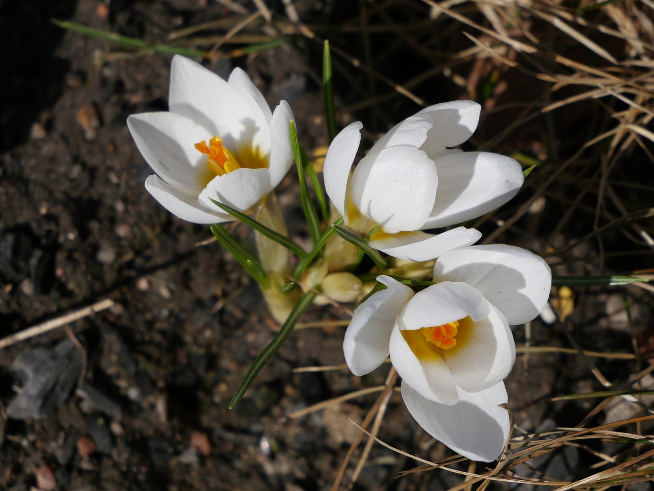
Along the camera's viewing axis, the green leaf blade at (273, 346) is 159 mm out.
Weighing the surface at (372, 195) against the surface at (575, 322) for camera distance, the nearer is the surface at (372, 195).
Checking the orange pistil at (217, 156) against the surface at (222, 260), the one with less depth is the orange pistil at (217, 156).
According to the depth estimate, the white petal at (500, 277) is 146 mm from the camera.
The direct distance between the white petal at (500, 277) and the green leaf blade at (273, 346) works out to 56 mm.
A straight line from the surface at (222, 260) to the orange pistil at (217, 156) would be 70 mm long.
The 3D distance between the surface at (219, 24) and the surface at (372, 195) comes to 125 mm.
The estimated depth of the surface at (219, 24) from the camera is 240 mm.
